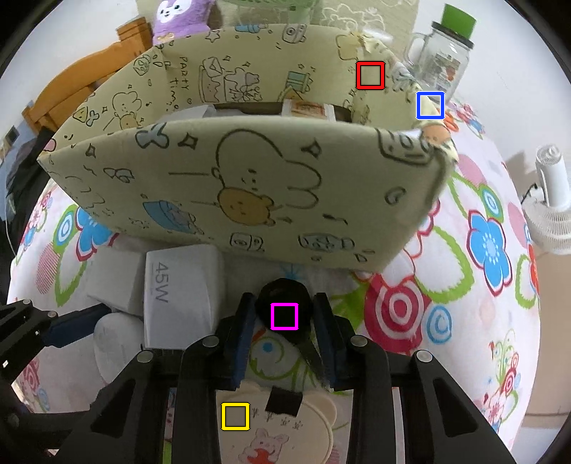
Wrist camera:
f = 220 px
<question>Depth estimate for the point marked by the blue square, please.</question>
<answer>5.4cm</answer>
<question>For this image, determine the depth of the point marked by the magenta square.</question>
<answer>11.6cm</answer>
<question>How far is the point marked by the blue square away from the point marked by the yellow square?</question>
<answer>17.0cm</answer>
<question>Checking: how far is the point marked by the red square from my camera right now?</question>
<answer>10.8cm</answer>
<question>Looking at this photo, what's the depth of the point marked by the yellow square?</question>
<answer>9.2cm</answer>
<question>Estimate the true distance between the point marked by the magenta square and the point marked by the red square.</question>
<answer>16.6cm</answer>
